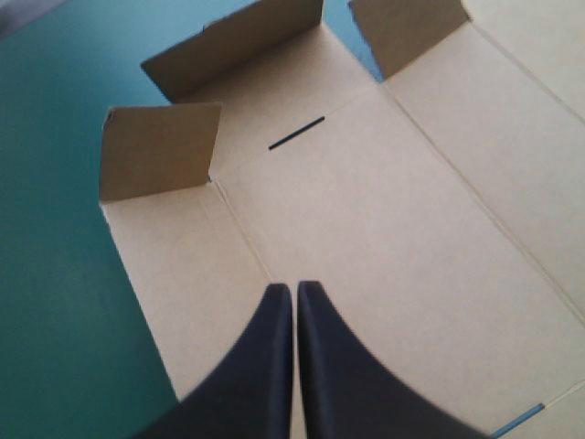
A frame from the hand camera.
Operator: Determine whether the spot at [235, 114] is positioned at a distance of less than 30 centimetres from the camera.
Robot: no
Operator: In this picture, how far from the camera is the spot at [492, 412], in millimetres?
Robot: 309 millimetres
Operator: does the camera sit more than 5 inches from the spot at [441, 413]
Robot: no
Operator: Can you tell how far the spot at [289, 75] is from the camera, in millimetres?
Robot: 461 millimetres
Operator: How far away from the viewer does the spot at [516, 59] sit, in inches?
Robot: 16.5 inches
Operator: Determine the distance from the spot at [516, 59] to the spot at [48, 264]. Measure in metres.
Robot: 0.470 metres
